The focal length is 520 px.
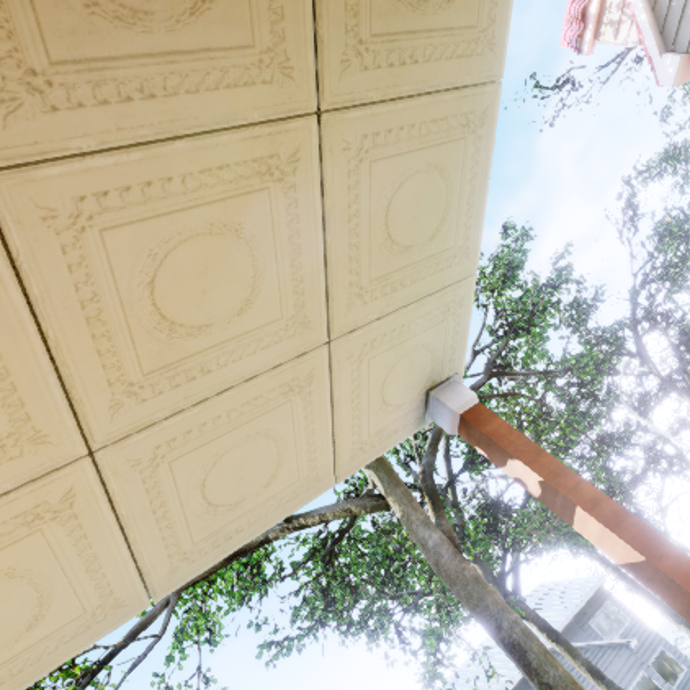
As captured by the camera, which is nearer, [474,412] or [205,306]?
[205,306]

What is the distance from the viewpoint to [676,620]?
21.5m

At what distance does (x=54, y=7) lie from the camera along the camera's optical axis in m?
1.20

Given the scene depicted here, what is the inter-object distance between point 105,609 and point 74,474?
77cm

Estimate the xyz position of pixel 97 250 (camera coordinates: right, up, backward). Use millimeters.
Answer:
(-721, 283, -1558)

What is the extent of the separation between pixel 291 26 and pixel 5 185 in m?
0.92

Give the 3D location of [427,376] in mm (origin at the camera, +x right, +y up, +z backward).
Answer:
(484, -170, -3025)

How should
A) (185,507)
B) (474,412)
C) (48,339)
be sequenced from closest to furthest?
(48,339) → (185,507) → (474,412)

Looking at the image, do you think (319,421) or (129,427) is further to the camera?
(319,421)

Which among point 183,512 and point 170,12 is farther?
point 183,512

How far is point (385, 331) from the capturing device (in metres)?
2.57

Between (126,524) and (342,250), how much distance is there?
1.37 m

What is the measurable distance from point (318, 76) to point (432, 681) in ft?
38.8

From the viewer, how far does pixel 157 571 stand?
2434 millimetres

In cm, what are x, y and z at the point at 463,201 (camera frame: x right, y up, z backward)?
(58, 70, -245)

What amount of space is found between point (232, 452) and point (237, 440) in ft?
0.19

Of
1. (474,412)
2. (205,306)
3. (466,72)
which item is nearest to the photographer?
(205,306)

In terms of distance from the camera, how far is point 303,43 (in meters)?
1.59

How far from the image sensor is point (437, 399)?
3.09 m

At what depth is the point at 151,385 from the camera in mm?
1915

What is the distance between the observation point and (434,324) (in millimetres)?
2806

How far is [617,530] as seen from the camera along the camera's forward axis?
2.41 meters

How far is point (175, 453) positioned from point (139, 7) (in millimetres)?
1547
